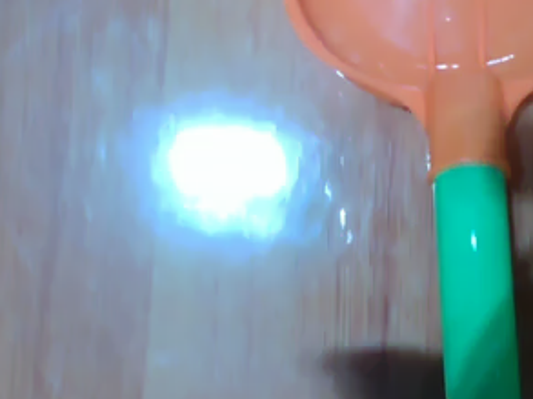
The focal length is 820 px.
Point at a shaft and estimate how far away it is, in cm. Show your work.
Position in the image: (479, 317)
Endpoints: (443, 343), (516, 339)
Apparent span = sqrt((516 - 443)^2 + (343 - 339)^2) = 73 px
Physical span: about 1.6 cm
Distance from the camera = focal length * physical span / apparent span = 820 * 1.6 / 73 = 18.0 cm
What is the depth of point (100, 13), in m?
0.266
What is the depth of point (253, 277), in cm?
27.8
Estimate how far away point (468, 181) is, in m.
0.185
